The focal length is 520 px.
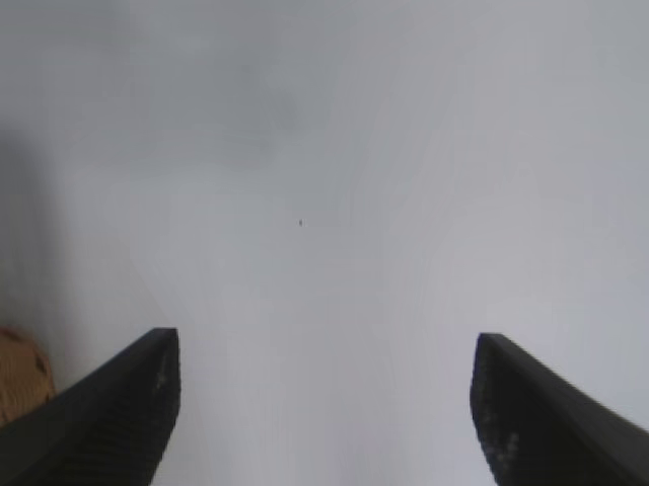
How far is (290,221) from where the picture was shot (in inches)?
12.22

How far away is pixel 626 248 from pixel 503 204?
0.253 feet

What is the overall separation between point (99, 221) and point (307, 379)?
0.513 feet

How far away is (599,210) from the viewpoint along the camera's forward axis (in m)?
0.31

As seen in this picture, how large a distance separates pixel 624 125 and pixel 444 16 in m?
0.12

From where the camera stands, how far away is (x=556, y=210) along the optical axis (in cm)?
31.0

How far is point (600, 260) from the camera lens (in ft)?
1.02

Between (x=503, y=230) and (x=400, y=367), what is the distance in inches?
4.05

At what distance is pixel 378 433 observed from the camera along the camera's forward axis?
0.32m

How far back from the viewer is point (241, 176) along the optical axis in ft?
1.02

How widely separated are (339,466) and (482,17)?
11.06 inches

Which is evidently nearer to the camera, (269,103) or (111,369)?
(111,369)

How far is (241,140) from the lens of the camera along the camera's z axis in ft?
1.01

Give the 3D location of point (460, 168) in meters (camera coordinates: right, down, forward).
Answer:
(0.079, -0.038, 0.309)

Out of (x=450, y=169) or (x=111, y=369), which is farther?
(x=450, y=169)

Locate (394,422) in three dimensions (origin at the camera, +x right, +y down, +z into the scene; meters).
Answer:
(0.041, 0.116, 0.318)

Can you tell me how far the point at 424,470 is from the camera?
0.32 m

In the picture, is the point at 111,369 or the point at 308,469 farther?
the point at 308,469

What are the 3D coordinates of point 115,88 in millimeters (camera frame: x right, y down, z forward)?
(-125, -85, 309)

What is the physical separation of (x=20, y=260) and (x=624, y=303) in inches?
14.17

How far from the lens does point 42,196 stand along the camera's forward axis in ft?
1.02
